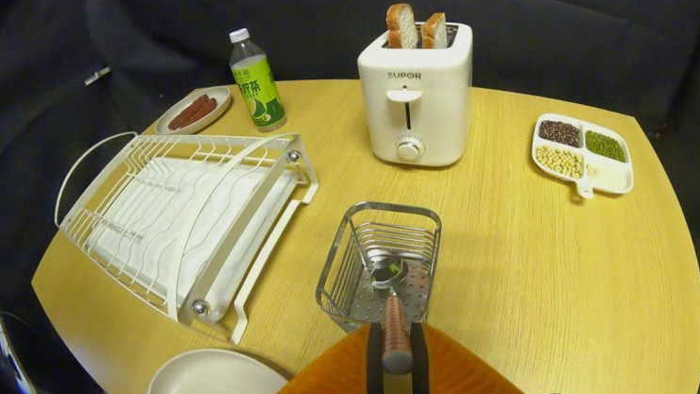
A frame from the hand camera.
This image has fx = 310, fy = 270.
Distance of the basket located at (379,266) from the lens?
The basket located at (379,266) lies at roughly 27 cm from the camera.
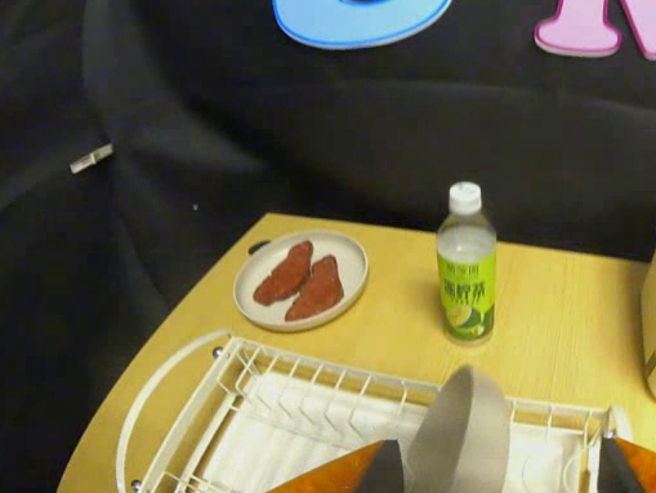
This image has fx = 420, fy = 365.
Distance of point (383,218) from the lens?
Point (383,218) lies at roughly 73 cm from the camera.
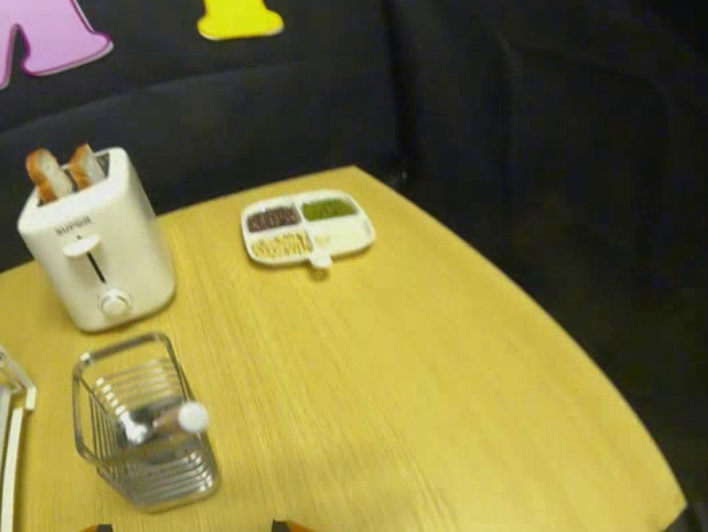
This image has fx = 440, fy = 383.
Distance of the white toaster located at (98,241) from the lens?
The white toaster located at (98,241) lies at roughly 35 cm from the camera.
